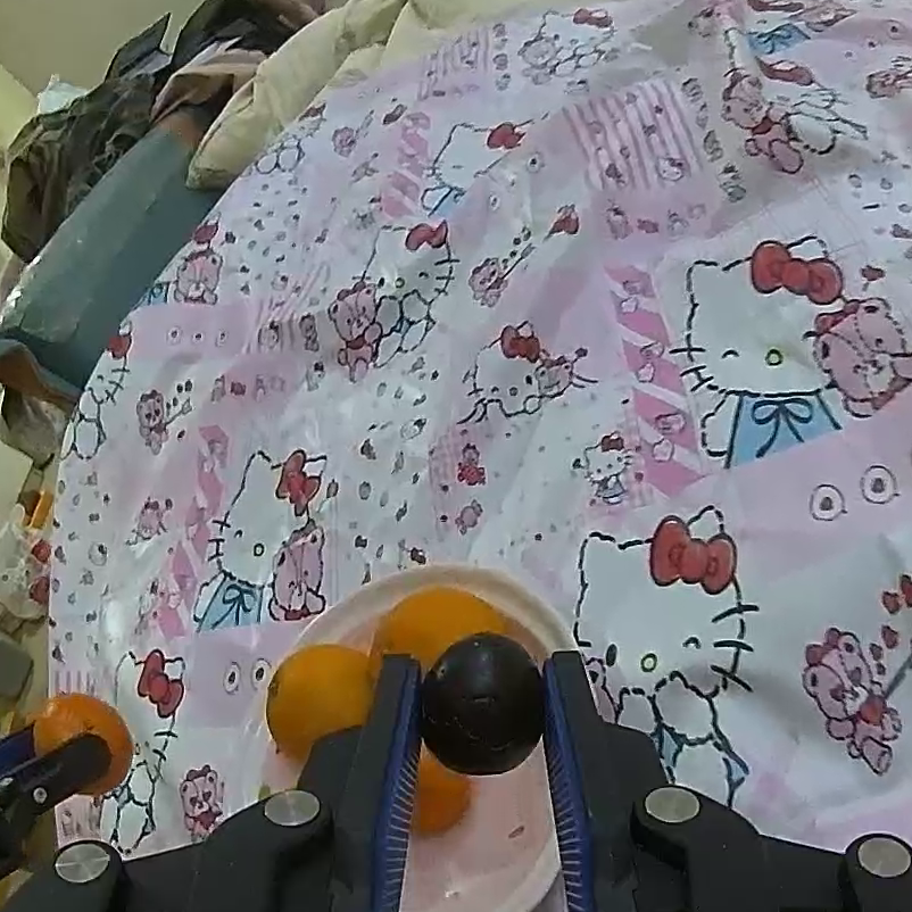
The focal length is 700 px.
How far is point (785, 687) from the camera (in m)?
0.223
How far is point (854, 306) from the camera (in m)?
0.278
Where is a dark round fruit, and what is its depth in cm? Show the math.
Location: (481, 704)
Edges: (482, 633), (482, 776)
Apparent span = 776 - 633 = 143 px
True span: about 2.5 cm
Depth = focal length * true span / apparent span = 700 * 2.5 / 143 = 12.2 cm
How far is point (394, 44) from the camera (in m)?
0.717
